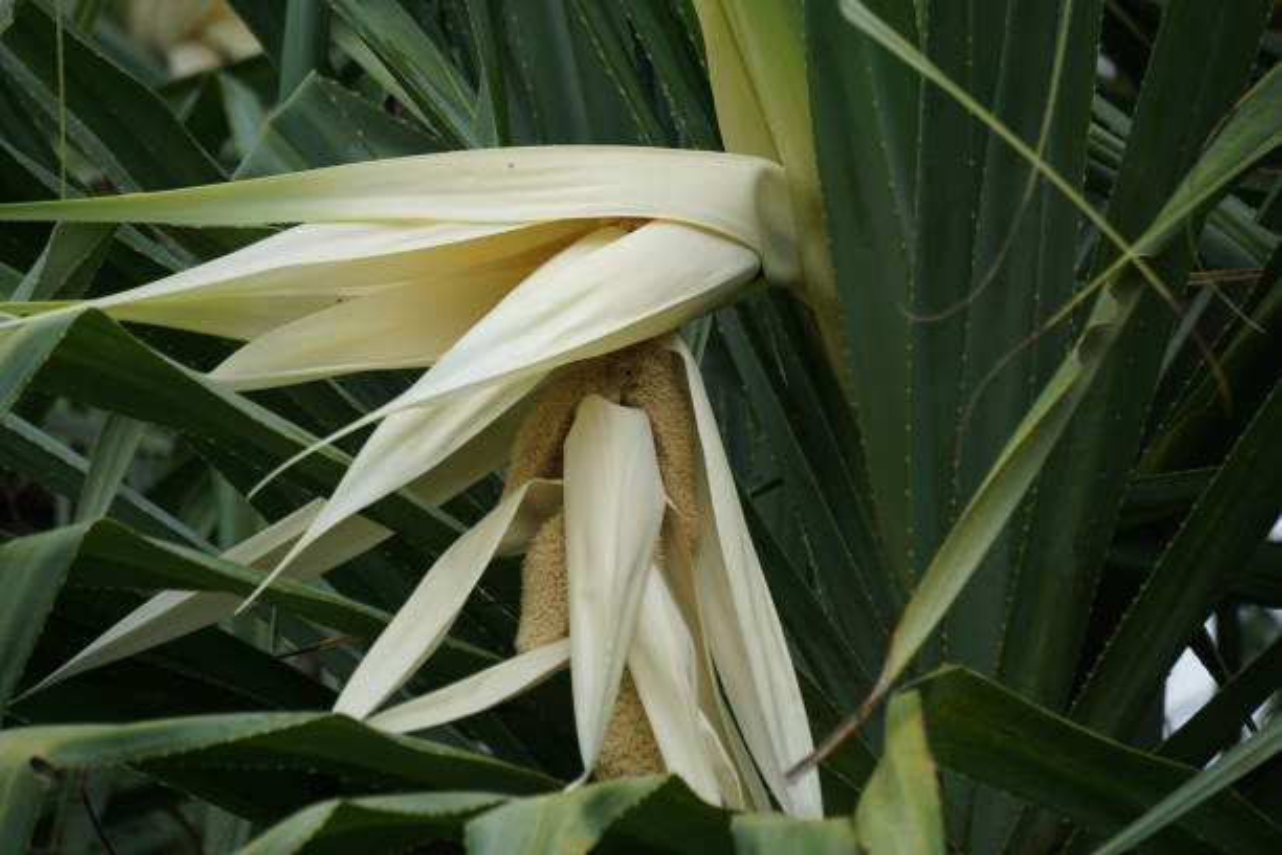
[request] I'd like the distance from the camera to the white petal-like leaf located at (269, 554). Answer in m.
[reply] 1.700 metres or so.
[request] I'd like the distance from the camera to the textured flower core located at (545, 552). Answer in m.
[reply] 1.620 metres or so.
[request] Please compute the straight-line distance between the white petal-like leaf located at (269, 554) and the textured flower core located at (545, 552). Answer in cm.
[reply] Looks like 17.0 centimetres.
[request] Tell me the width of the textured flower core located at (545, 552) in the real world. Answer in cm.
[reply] Around 9.7 centimetres across.
